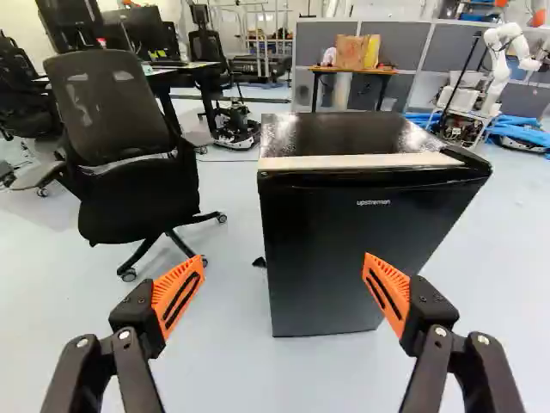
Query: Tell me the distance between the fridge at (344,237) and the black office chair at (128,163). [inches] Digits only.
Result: 40.9
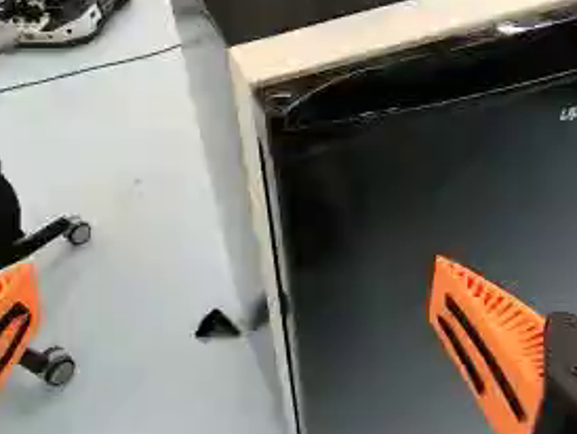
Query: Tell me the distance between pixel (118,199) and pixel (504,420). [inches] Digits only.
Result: 52.2
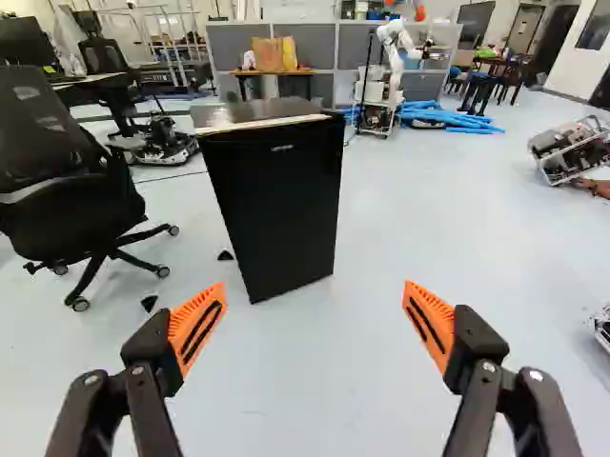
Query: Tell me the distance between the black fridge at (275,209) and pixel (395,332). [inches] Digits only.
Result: 28.9
